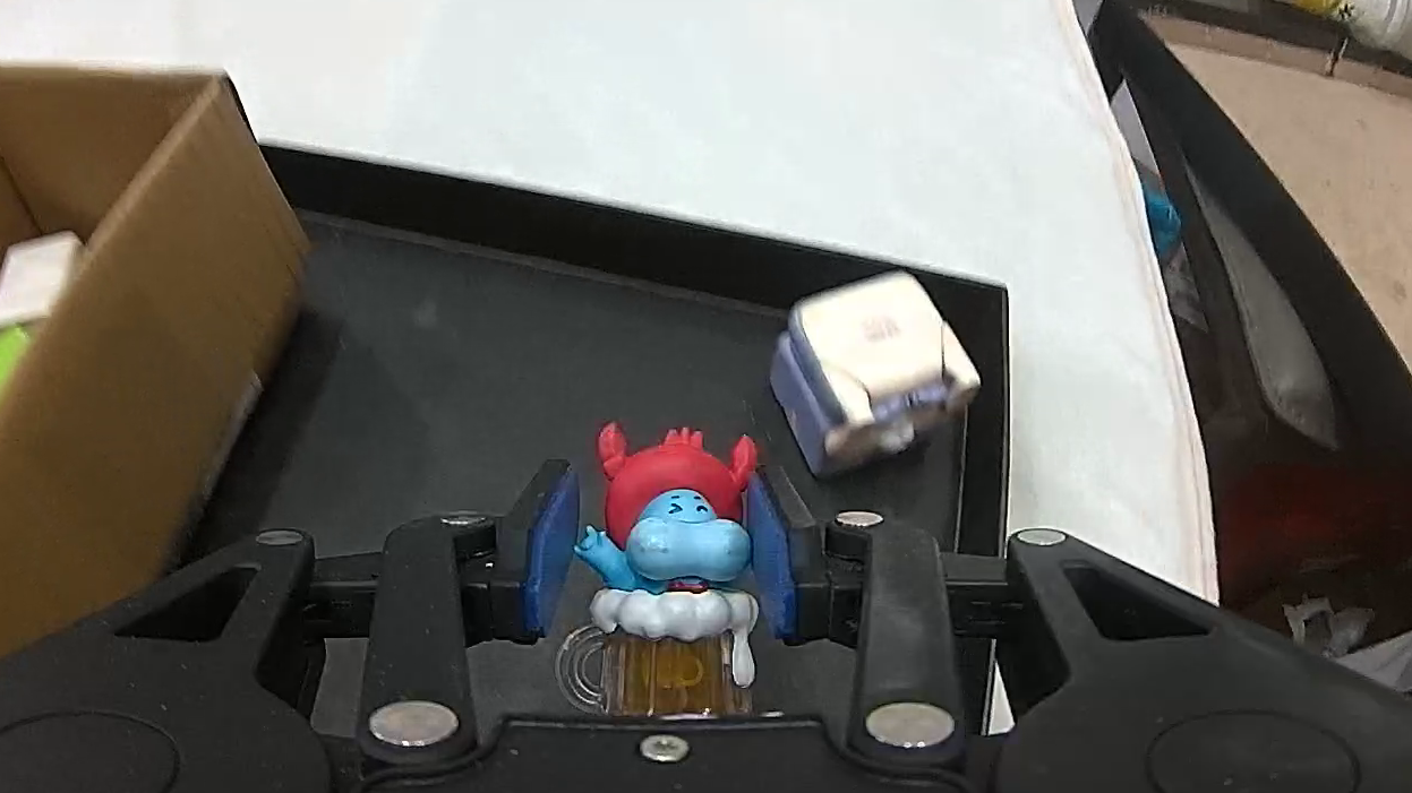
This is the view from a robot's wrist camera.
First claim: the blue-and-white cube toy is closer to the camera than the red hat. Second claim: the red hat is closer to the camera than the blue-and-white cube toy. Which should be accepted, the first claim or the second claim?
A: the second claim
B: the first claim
A
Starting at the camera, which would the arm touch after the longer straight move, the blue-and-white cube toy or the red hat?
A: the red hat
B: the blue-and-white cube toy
B
